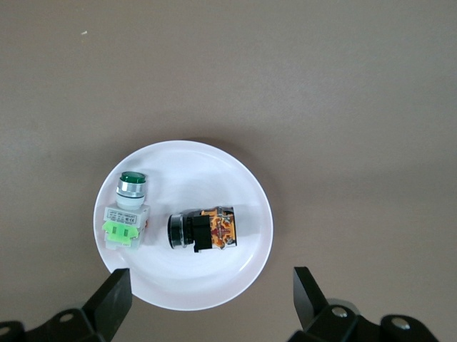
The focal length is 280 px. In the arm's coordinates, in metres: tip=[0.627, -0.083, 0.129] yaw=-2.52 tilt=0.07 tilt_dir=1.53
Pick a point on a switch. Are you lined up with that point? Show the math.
Switch: pixel (206, 231)
Spot straight below the gripper: (222, 211)
Offset right in the image: about -0.016 m
Offset up in the image: about -0.018 m
Image right, in the arm's axes = (cos(yaw), sin(yaw)) = (cos(-2.52), sin(-2.52)) = (-0.813, -0.582)
Image up, in the arm's axes = (-sin(yaw), cos(yaw)) = (0.582, -0.813)
Move = offset right * image right + offset up * image up = -0.016 * (-0.813, -0.582) + (-0.018) * (0.582, -0.813) = (0.003, 0.024) m
New position = tip + move = (0.627, -0.083) + (0.003, 0.024) = (0.630, -0.059) m
Length of the move = sqrt(0.003^2 + 0.024^2) = 0.024 m
Lined up (within 0.02 m)? 0.024 >= 0.02, so no
